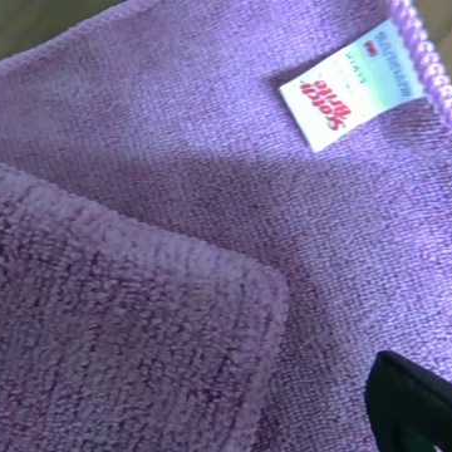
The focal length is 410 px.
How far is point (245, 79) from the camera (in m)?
0.123
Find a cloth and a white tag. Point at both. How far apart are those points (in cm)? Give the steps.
Cloth: pixel (132, 113), depth ≈ 12.4 cm
White tag: pixel (360, 82), depth ≈ 11.9 cm
Gap across the image ≈ 6.8 cm
Depth gap = 12.4 - 11.9 = 0.5 cm
Straight-line distance = sqrt(gap across the image^2 + depth gap^2) = sqrt(6.8^2 + 0.5^2) = 6.8 cm
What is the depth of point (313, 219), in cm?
11.8
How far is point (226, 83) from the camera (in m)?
0.124
